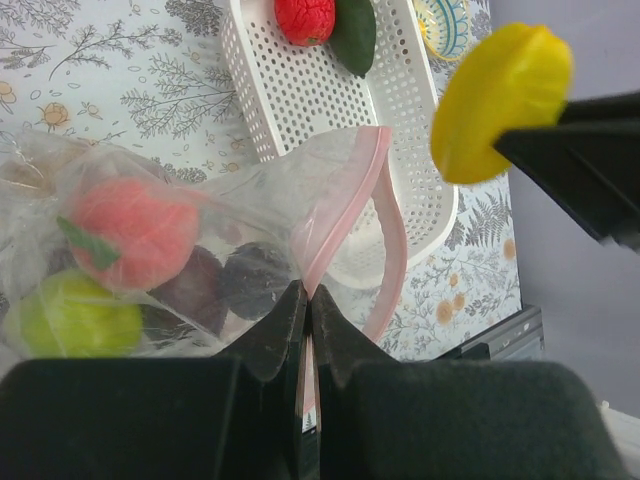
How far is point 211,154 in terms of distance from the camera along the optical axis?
40.8 cm

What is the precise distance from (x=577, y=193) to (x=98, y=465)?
0.791ft

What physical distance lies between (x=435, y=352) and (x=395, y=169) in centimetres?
29.2

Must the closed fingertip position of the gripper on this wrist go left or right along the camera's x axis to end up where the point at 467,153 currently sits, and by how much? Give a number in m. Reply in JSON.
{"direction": "right", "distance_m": 0.087}

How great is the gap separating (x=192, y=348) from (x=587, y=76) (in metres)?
0.74

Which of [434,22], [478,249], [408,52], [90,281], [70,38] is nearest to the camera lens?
[90,281]

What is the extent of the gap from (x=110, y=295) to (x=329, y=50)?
0.39 meters

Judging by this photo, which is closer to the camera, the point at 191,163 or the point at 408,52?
the point at 191,163

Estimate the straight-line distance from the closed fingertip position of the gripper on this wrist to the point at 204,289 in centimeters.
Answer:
14.7

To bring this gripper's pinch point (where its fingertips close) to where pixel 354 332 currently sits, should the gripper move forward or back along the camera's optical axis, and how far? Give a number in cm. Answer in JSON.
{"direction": "back", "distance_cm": 5.5}

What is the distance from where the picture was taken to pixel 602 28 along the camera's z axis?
0.61 m

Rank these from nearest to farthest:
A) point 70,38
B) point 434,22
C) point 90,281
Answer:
point 90,281 < point 70,38 < point 434,22

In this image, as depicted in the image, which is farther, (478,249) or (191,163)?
(478,249)

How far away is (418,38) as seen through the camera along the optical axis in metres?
0.46

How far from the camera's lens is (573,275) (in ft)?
2.37

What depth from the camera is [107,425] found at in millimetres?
30

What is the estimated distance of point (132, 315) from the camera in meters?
0.27

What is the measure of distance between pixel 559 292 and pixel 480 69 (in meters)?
0.70

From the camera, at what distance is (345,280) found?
0.42 m

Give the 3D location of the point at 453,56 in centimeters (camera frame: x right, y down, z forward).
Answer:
(22.5, -29.7, 61.8)

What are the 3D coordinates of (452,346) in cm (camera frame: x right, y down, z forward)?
(22.9, 16.7, 63.6)

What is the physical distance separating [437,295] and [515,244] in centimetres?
24.7

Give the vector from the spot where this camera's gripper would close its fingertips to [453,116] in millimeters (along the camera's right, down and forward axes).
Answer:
(79, -88, 65)

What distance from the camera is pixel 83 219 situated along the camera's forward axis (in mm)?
234

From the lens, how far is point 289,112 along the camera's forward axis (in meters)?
0.46

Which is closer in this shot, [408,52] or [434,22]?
[408,52]

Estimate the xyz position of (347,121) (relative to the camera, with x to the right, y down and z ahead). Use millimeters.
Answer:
(45, -157, 502)
